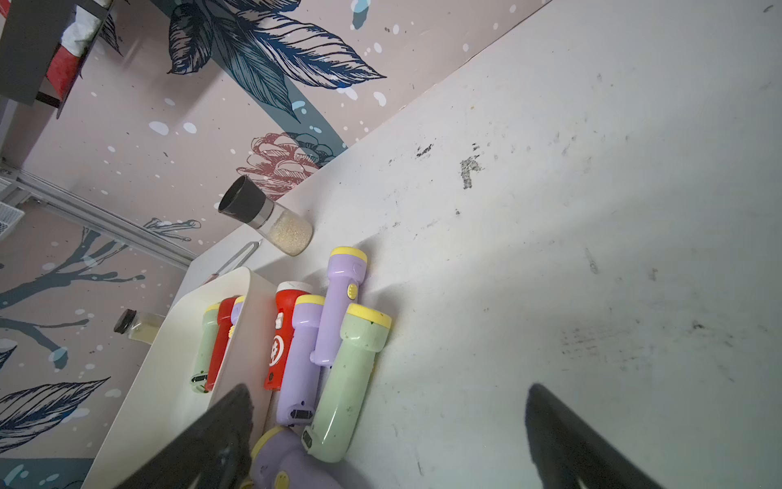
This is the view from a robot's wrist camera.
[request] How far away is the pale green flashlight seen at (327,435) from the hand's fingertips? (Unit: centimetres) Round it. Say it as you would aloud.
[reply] Seventeen centimetres
